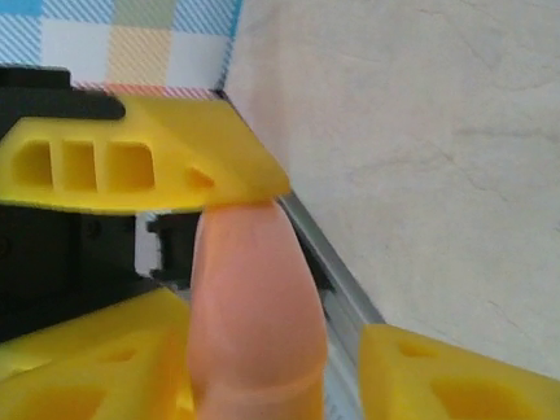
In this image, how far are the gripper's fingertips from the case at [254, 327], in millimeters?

The separation between the fingertips and the case at [254, 327] measures 17 mm.

